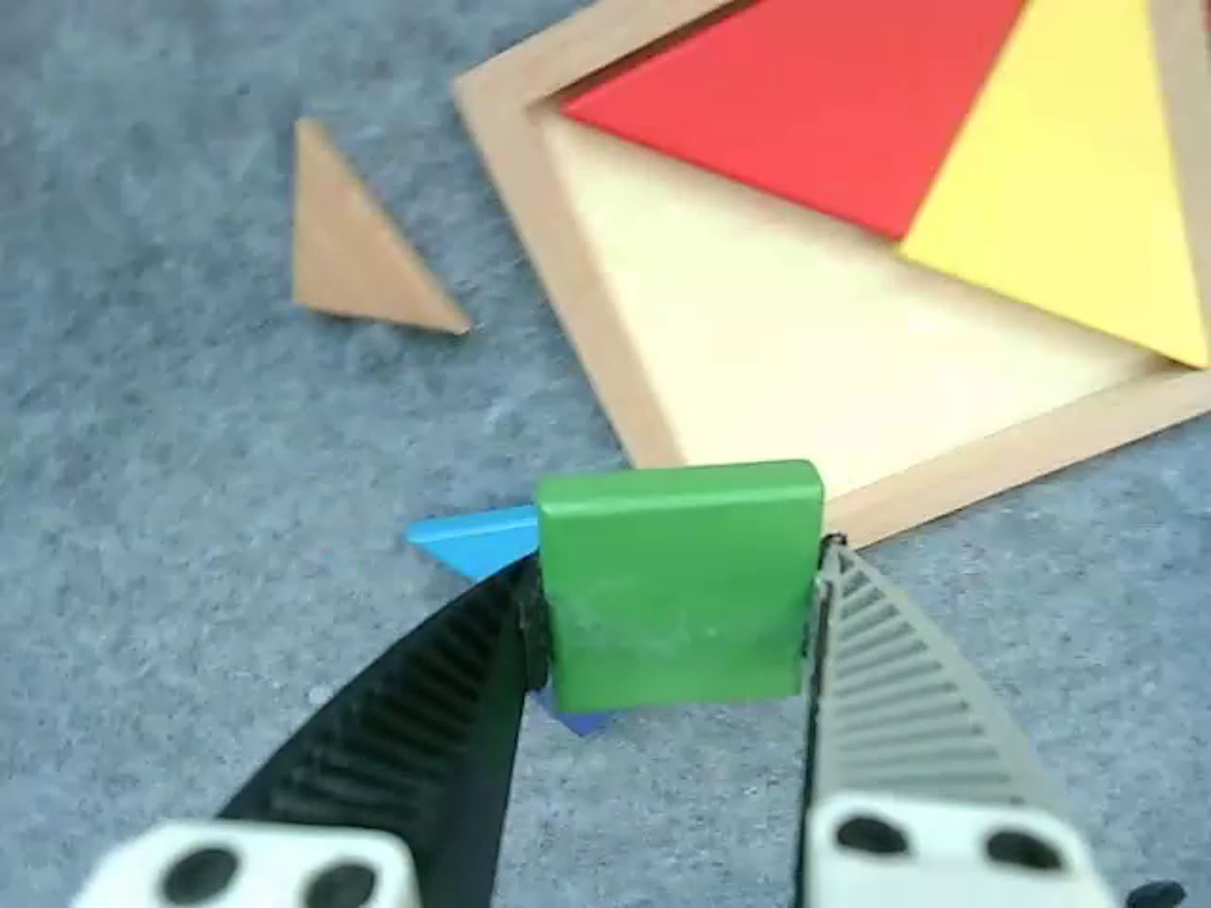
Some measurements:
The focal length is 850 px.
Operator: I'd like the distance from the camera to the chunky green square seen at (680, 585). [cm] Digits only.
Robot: 12.3
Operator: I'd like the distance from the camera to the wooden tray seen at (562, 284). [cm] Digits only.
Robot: 16.4
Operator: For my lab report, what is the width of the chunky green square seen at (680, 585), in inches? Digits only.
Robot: 1.5
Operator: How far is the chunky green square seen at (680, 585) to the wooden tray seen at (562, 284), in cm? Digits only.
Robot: 6.8
